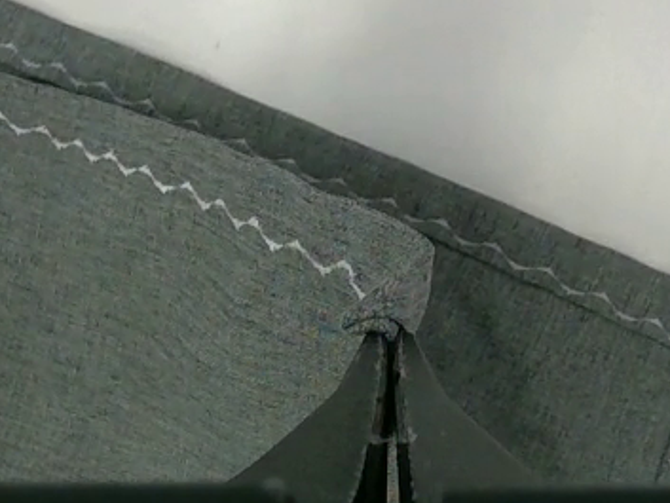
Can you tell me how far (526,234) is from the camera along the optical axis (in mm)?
289

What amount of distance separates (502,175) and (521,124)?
2.3 centimetres

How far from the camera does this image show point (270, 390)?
29.0 centimetres

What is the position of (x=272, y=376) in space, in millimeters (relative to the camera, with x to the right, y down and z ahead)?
(-23, 48, 289)

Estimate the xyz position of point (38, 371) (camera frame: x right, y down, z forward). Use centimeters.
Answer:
(-11.8, 4.8, 30.9)

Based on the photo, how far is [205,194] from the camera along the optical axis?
0.298m

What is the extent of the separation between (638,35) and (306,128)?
142mm

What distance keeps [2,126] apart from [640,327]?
27.3 cm

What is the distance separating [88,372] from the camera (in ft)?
0.999

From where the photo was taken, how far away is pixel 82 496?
3.5cm

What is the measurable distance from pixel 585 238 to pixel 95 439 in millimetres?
210

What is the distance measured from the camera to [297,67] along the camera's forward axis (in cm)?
31.0

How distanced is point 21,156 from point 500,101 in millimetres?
199

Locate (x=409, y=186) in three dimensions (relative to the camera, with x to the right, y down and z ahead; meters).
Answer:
(0.030, -0.026, 0.297)

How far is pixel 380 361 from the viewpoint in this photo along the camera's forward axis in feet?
0.412

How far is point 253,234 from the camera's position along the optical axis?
0.290 m

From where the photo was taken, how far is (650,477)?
274 mm

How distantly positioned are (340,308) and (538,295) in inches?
3.06
